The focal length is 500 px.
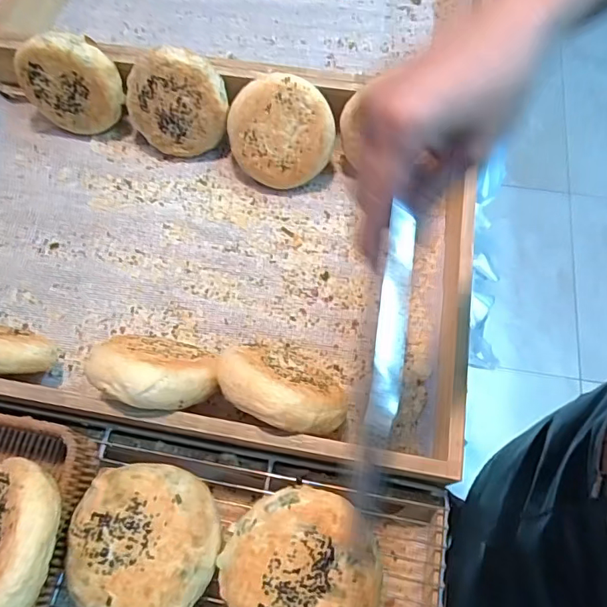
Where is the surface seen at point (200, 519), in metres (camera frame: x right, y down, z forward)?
(-0.078, 0.164, 0.379)

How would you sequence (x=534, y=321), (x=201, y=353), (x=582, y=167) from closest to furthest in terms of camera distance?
1. (x=201, y=353)
2. (x=534, y=321)
3. (x=582, y=167)

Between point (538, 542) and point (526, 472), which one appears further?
point (526, 472)

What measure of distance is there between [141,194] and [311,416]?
0.365m

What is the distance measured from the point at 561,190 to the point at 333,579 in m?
1.503

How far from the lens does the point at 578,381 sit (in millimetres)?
1319

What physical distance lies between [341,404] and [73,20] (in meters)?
0.707

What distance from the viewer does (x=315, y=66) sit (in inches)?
27.19

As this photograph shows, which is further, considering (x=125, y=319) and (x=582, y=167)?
(x=582, y=167)

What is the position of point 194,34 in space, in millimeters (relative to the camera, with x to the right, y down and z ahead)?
(-158, -390, 724)

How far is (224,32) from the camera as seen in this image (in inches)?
28.44

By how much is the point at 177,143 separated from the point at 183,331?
0.235m

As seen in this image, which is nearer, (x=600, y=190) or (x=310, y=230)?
(x=310, y=230)

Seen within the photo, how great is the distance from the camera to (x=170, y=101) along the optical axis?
0.568 metres

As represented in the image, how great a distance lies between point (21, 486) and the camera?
351 mm

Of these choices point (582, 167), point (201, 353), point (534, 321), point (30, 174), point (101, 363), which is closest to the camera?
point (101, 363)

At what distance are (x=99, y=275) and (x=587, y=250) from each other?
140.7 centimetres

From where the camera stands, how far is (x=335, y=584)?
0.355m

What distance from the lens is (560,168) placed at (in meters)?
1.496

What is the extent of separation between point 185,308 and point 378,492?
0.886 feet

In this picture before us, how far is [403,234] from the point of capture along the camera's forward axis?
28.1cm

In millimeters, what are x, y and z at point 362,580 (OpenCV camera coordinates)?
(42, 198, 357)

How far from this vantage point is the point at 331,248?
56.0cm
